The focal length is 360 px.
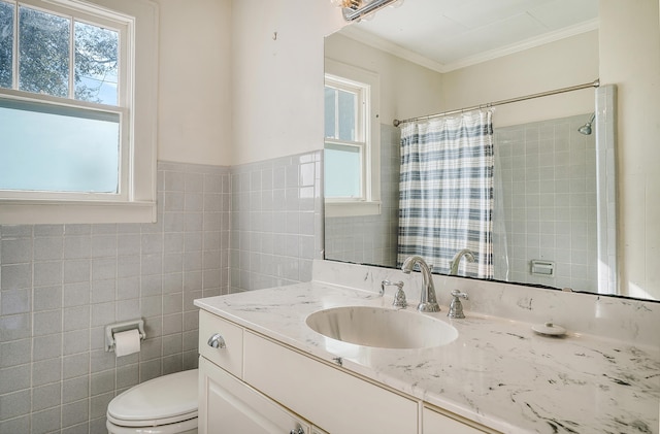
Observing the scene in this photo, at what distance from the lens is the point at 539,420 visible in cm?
51

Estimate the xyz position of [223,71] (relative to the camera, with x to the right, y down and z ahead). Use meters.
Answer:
(-0.66, -0.89, 2.18)

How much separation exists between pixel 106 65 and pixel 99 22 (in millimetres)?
205

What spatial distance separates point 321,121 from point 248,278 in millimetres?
986

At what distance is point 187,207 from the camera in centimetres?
202

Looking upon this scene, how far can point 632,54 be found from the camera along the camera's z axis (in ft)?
2.78

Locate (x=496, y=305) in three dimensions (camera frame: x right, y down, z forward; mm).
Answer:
(487, 259, 1038)

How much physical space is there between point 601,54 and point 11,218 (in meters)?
2.18

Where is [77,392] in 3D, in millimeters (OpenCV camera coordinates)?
(-1177, 819, 1658)

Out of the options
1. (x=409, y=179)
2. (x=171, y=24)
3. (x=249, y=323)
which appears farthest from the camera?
(x=171, y=24)

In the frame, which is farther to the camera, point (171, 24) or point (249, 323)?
point (171, 24)

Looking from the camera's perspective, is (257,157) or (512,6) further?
(257,157)

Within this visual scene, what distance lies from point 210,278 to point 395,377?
1675mm

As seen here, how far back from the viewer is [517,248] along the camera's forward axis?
1.04 meters

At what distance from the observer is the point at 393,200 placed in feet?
4.45

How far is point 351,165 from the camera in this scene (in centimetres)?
149

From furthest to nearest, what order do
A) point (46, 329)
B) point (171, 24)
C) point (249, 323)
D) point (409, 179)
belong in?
point (171, 24) > point (46, 329) > point (409, 179) > point (249, 323)

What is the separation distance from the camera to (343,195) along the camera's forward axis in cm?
153

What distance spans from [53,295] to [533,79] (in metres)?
2.07

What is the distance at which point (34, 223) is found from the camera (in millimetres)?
1563

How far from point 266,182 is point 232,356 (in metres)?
1.01

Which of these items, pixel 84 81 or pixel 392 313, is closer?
pixel 392 313

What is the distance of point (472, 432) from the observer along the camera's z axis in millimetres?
554
